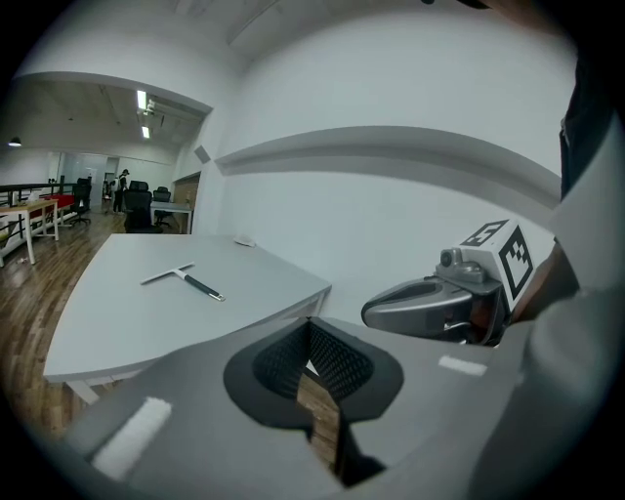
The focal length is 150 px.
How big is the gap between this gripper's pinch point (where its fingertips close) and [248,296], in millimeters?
449

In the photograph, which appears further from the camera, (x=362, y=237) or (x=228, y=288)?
(x=362, y=237)

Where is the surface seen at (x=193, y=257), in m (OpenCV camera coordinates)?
(-0.593, 0.045, 0.632)

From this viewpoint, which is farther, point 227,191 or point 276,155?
point 227,191

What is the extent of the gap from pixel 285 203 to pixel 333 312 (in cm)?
74.5

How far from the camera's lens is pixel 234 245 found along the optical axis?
1.002m

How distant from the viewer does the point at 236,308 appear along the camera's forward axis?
1.330 feet

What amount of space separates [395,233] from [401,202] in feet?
0.467

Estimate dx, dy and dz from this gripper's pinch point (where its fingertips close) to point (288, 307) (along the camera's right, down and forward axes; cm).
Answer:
(-8.6, 15.0, 37.7)

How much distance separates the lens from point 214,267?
0.606m

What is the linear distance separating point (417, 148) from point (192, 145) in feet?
14.068

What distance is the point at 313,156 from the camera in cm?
82.0

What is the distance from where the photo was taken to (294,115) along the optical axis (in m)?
0.697

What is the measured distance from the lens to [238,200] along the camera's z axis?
130.7 cm

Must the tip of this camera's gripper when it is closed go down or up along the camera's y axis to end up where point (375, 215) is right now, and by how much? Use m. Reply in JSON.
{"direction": "up", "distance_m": 0.208}

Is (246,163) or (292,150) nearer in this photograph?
(292,150)

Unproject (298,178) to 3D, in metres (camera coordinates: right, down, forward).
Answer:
(-0.082, -0.453, 0.892)

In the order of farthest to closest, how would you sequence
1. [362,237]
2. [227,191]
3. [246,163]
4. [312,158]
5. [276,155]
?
[227,191], [246,163], [276,155], [312,158], [362,237]

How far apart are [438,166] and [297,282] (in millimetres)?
836

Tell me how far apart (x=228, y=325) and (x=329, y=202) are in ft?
2.324

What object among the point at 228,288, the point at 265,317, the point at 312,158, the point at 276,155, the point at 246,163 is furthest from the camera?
the point at 246,163

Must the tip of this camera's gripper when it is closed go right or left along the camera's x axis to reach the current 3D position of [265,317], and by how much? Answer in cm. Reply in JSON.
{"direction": "left", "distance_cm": 14.4}

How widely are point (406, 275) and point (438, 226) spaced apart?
251mm

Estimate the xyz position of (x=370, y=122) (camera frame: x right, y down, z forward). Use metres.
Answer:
(0.242, -0.515, 0.469)

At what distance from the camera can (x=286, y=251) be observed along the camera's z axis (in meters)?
0.963

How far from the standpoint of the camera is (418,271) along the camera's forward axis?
0.542m

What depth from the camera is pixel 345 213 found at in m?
0.729
